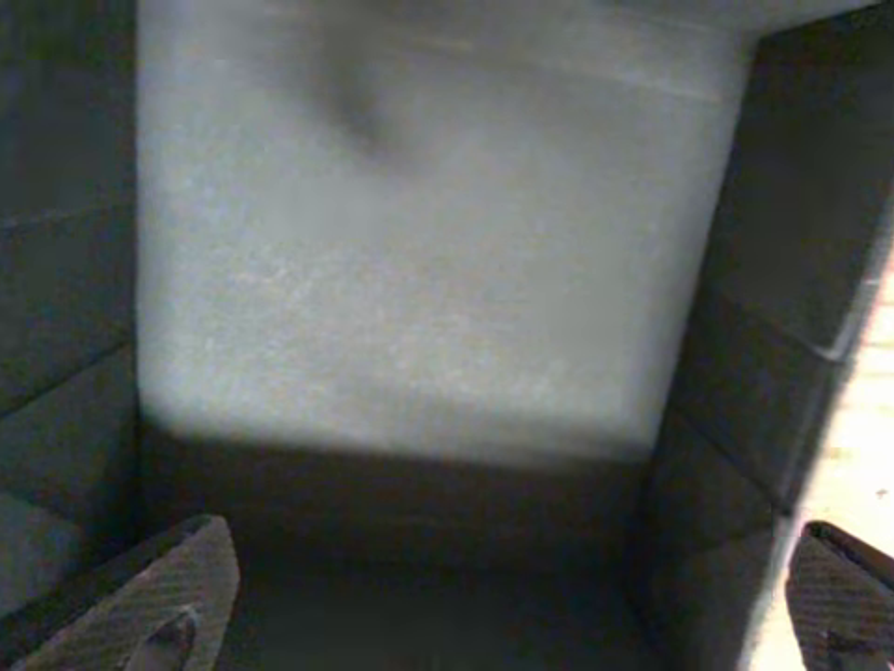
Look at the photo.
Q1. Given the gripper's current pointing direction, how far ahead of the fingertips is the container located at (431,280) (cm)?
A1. 10.8

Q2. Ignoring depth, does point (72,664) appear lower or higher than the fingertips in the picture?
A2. lower

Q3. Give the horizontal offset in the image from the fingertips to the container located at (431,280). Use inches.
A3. 0.9 left

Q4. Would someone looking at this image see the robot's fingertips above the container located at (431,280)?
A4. no

